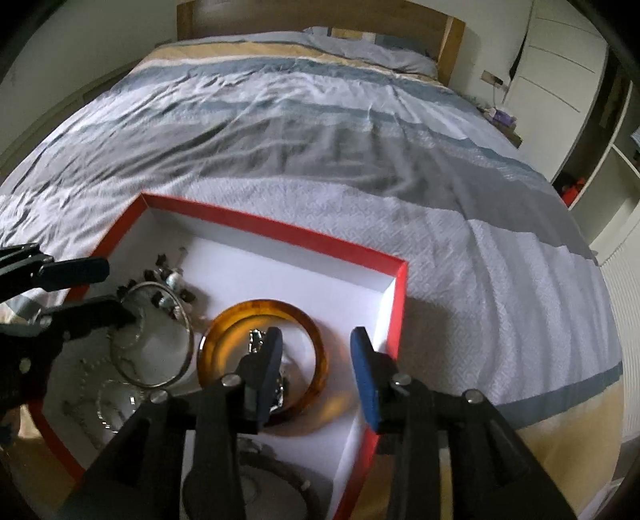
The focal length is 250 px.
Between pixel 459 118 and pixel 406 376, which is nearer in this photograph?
pixel 406 376

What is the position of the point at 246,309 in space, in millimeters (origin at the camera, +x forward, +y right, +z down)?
(140, -41, 24)

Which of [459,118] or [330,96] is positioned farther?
[459,118]

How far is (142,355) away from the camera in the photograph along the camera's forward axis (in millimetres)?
124

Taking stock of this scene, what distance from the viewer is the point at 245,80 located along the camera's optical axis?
47.1 cm

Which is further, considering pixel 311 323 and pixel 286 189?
pixel 286 189

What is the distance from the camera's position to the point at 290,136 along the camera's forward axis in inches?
10.81

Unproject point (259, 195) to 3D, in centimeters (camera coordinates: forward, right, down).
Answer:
(20.4, -5.0, -6.5)

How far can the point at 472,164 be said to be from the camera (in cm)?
29.9

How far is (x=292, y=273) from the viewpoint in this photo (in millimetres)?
165

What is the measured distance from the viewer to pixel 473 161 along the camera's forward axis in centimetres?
30.6

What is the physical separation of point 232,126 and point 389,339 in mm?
334

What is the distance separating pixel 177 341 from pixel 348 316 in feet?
0.36

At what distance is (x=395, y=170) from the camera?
24.5cm

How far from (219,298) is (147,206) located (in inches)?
4.11

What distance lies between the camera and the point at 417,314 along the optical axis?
0.15 m

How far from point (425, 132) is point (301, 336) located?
39.0 centimetres
